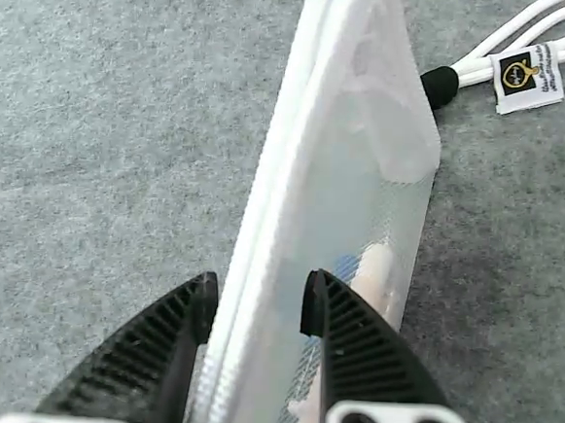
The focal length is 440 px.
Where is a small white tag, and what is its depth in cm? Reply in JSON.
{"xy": [527, 75], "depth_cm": 18.0}
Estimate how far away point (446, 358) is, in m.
0.166
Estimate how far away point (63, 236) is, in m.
0.199
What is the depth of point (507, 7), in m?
0.190
